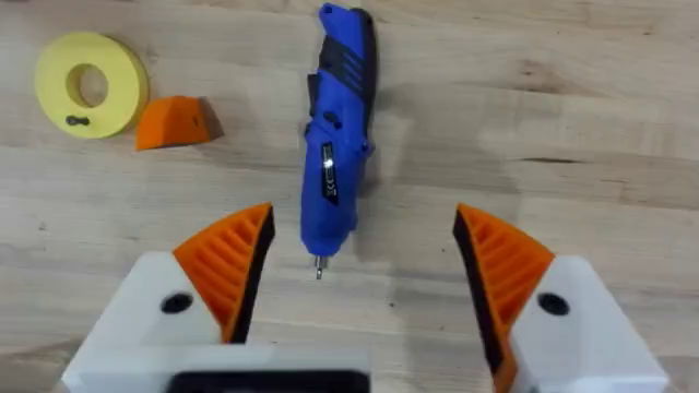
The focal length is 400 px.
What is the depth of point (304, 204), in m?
0.334
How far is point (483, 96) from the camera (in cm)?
35.2
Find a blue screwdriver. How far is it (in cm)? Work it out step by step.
Pixel: (343, 80)
Opposite edges: (306, 140), (371, 143)
Size in the image = sqrt((371 - 306)^2 + (143 - 140)^2) = 65 px
Real size: about 5.3 cm
Depth = focal length * real size / size in the image = 400 * 5.3 / 65 = 32.6 cm
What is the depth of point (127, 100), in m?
0.339
